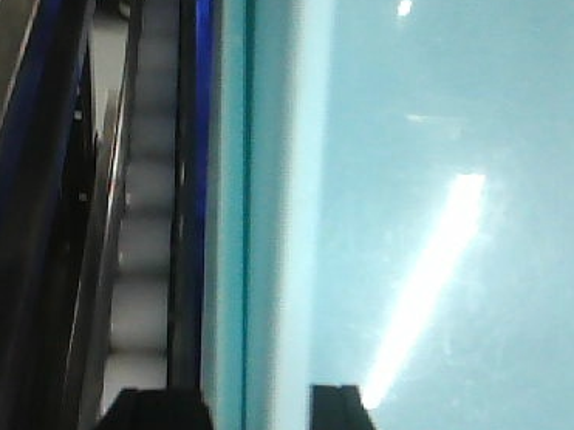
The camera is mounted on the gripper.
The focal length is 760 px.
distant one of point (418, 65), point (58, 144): Point (58, 144).
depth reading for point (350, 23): 203 mm.
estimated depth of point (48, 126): 346 mm.
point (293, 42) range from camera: 93 mm.
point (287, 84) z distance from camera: 95 mm.
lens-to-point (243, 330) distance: 109 mm.
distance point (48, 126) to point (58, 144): 13 mm.
